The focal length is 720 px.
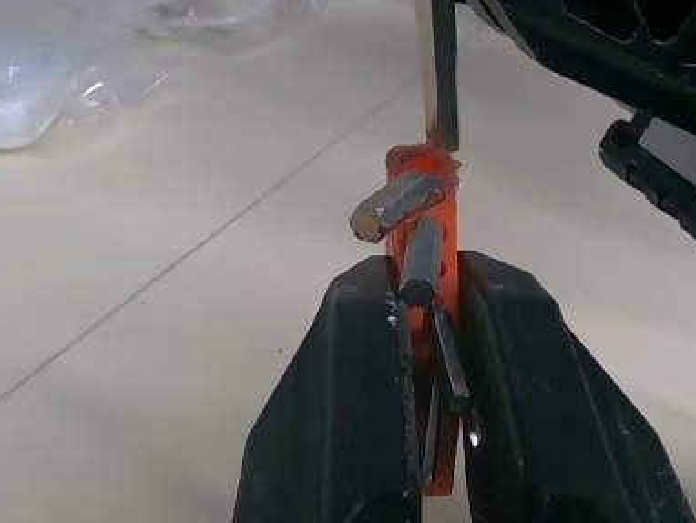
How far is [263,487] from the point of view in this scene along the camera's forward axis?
0.203 feet

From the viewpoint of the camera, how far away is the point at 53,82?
1.357 ft

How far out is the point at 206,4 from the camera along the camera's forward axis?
1.795 ft

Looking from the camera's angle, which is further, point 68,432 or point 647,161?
point 68,432

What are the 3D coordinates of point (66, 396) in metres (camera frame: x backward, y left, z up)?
(-0.267, 0.103, -0.049)

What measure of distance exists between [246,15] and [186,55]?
0.235 ft

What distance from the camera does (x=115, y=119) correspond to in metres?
0.439

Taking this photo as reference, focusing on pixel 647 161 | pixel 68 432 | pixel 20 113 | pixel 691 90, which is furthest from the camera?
pixel 20 113

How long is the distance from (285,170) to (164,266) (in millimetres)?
105

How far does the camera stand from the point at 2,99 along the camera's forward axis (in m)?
0.399

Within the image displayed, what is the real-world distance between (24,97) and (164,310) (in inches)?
7.15

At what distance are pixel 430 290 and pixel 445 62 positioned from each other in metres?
0.030

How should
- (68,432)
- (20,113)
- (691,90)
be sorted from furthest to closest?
(20,113), (68,432), (691,90)

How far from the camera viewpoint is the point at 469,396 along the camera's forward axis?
73mm

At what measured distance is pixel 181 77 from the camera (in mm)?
490

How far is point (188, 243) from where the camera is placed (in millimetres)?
346

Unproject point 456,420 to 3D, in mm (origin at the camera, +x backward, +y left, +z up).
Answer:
(-81, -12, -18)

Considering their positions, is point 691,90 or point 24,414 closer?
point 691,90

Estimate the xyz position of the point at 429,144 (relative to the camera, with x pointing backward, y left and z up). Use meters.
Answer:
(-0.091, -0.010, 0.015)

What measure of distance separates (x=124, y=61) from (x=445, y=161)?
42.7cm

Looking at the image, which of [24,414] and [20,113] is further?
[20,113]

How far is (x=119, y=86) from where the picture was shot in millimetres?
453
